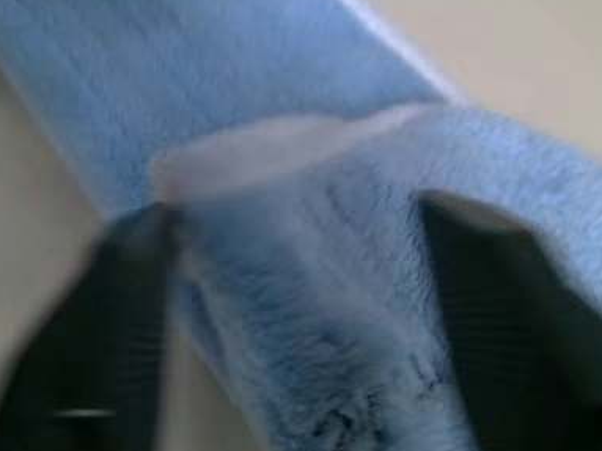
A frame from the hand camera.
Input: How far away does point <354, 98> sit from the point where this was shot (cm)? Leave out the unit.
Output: 15.8
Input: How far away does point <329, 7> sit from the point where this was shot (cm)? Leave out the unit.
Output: 18.6
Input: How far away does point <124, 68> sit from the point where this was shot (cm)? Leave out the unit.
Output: 15.1
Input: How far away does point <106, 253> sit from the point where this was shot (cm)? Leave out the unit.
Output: 8.1
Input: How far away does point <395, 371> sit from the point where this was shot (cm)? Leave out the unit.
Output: 9.3
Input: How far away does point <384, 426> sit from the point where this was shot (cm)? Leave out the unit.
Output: 8.9
